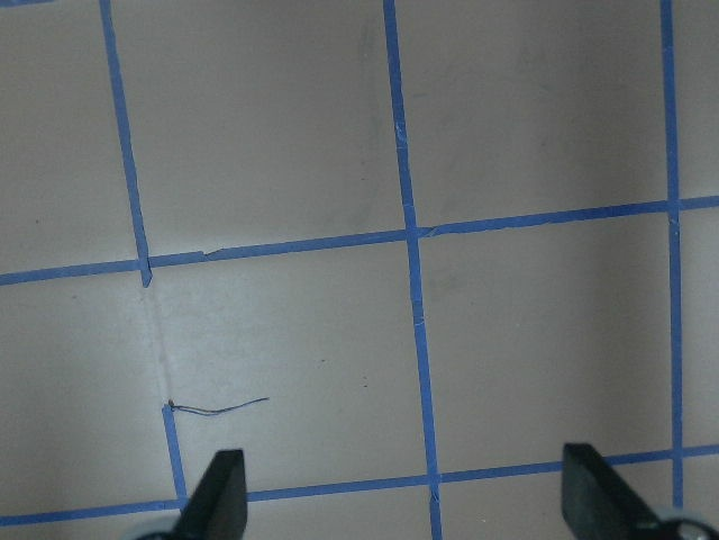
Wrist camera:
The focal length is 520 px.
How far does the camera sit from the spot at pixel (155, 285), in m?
approximately 0.483 m
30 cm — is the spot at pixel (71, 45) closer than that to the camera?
no
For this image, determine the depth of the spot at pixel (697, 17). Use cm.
approximately 44.9 cm
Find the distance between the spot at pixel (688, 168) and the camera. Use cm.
approximately 46.8 cm
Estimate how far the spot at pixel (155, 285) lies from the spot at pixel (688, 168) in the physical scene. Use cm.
approximately 49.5 cm
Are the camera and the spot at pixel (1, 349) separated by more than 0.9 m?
no
